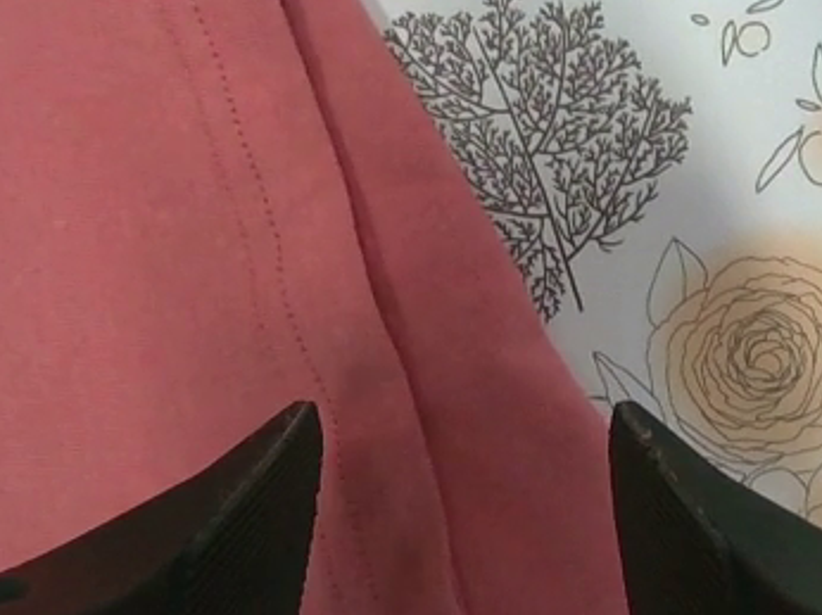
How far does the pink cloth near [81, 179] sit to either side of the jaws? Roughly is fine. 7 cm left to line up with the pink cloth.
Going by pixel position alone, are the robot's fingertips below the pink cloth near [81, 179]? Yes.
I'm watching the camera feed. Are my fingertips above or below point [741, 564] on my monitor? In the picture, the fingertips are above point [741, 564].
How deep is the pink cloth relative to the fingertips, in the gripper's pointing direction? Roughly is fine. About 4 cm, forward only.
